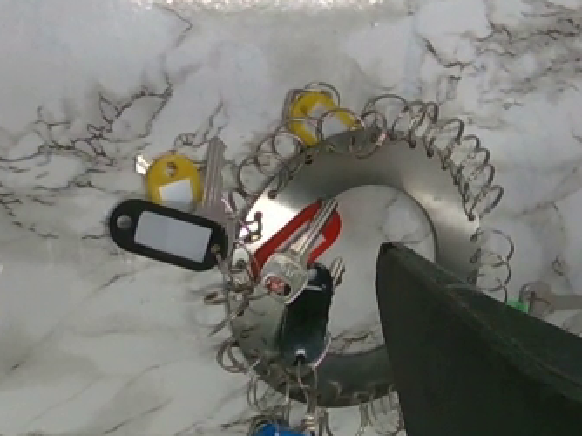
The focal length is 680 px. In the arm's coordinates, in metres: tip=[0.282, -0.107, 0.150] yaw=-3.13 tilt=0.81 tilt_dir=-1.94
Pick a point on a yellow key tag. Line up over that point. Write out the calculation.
Yellow key tag: at (169, 175)
Spot straight below the gripper: (73, 178)
Offset right in the picture: about 0.041 m
Offset up in the picture: about 0.000 m
Picture right, in the arm's axes = (cos(yaw), sin(yaw)) = (cos(-3.13), sin(-3.13)) = (-1.000, -0.012)
Picture up, in the arm's axes = (-sin(yaw), cos(yaw)) = (0.012, -1.000)
Move = offset right * picture right + offset up * picture up = 0.041 * (-1.000, -0.012) + 0.000 * (0.012, -1.000) = (-0.041, 0.000) m
Goal = tip + move = (0.282, -0.107) + (-0.041, 0.000) = (0.241, -0.107) m
Distance to move = sqrt((-0.041)^2 + 0.000^2) = 0.041 m
Lined up already (within 0.02 m)? 0.041 >= 0.02, so no
